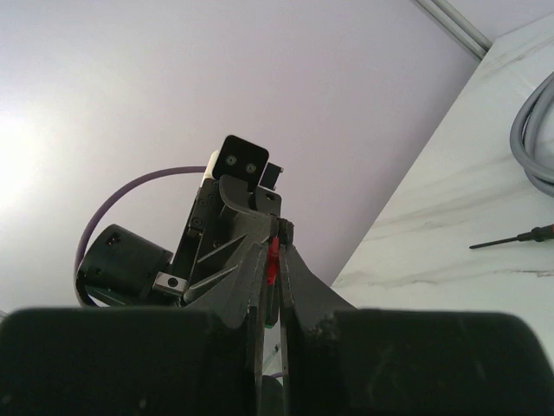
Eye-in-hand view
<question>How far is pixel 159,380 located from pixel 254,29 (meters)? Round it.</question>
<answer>Around 0.73 meters.</answer>
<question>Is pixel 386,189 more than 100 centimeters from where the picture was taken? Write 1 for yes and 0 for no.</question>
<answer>0</answer>
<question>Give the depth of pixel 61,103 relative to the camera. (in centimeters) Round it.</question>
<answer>Around 63 centimeters.</answer>
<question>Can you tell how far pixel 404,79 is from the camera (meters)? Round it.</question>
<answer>Around 0.72 meters.</answer>
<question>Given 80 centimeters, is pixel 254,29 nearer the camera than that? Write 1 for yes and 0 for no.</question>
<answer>1</answer>
